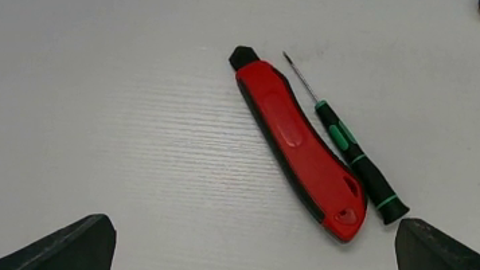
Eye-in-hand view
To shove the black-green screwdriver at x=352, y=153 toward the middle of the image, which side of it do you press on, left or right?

Right

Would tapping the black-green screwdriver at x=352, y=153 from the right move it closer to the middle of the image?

Yes

